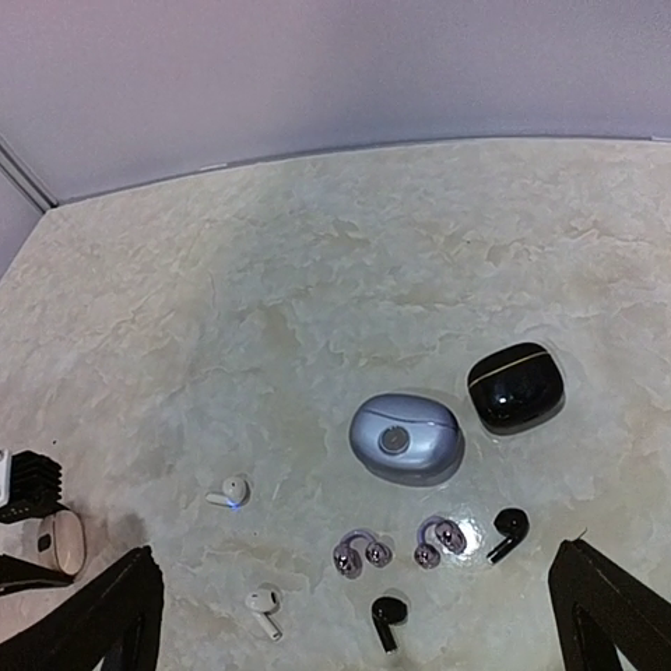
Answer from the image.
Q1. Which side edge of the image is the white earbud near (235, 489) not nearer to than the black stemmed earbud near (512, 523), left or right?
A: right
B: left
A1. A

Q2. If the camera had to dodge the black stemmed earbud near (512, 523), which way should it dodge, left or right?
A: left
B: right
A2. A

